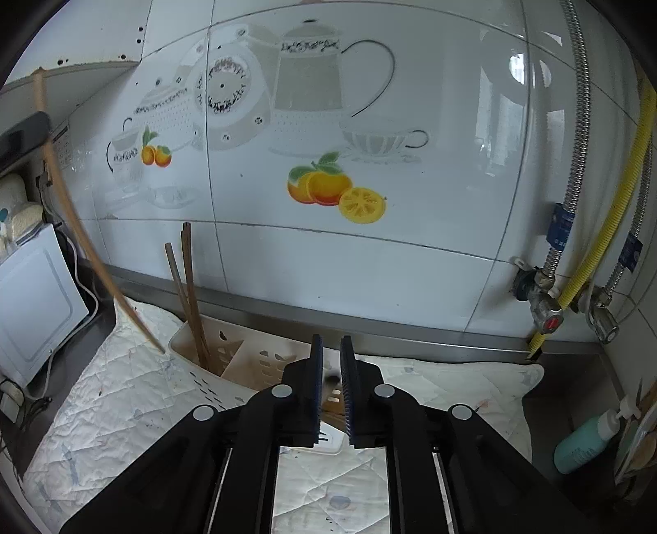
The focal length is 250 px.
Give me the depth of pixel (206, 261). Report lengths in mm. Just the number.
323
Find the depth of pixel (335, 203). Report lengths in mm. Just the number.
244
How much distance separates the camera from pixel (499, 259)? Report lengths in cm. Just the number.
23
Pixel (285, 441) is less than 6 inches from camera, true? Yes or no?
yes
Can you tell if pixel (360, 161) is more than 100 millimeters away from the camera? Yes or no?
yes
